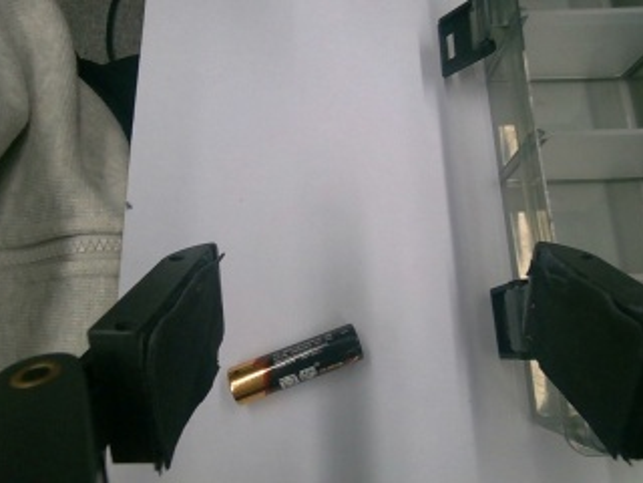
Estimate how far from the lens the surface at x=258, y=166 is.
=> 189 mm.
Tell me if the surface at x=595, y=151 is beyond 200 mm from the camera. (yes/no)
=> No.
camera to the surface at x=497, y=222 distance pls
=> 179 mm.
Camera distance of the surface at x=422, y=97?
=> 194 mm.
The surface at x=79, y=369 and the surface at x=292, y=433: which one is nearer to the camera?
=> The surface at x=79, y=369.
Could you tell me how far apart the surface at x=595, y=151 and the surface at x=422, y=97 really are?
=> 74 mm.
